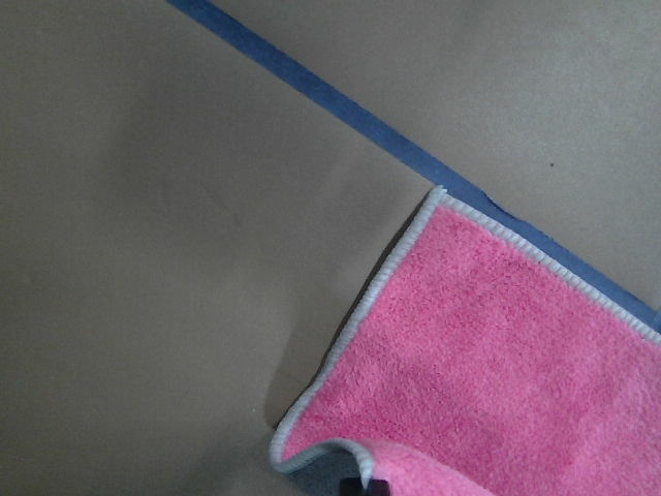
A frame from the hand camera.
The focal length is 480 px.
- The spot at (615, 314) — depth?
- Roughly 230 millimeters.
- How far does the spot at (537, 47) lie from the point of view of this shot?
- Roughly 220 millimeters.
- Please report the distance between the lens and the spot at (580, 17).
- Roughly 220 millimeters.
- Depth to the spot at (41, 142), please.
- Roughly 205 millimeters.
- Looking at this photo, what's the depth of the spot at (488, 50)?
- Roughly 218 millimeters.
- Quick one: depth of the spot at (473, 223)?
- Roughly 218 millimeters.
